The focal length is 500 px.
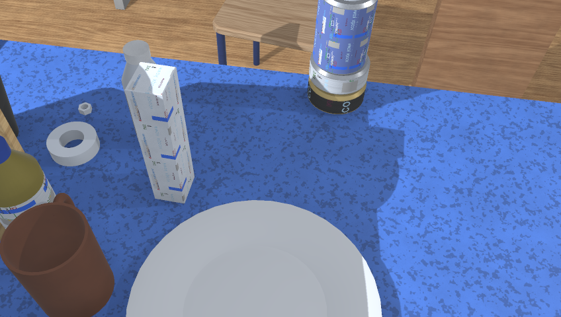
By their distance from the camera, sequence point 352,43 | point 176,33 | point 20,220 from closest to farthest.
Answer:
point 20,220 → point 352,43 → point 176,33

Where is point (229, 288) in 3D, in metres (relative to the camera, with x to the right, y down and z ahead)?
(-0.056, 0.144, 0.550)

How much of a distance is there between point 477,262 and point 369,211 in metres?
0.138

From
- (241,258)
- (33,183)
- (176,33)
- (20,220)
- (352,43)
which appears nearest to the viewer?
(20,220)

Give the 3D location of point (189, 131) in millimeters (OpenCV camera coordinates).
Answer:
(-128, -39, 704)

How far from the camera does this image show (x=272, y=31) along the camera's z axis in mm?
1564

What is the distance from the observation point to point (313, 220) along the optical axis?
59.6cm

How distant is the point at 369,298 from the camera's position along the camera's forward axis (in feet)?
1.759

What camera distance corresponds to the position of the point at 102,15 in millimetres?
2361

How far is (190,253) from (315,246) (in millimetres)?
143

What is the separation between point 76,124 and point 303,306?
1.285 feet

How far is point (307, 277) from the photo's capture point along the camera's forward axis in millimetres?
562

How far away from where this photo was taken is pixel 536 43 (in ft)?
5.088

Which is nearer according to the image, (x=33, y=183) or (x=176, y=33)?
(x=33, y=183)

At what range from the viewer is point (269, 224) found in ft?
1.955

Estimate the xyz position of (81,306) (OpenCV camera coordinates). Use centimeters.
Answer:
(-20.1, 14.9, 50.5)

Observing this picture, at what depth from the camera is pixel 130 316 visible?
20.26 inches

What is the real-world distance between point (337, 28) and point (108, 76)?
1.215 feet

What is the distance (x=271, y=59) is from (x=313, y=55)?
1.534 m

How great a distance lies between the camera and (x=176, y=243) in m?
0.573

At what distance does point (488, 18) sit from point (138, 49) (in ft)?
4.111

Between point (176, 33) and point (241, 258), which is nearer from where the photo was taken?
point (241, 258)
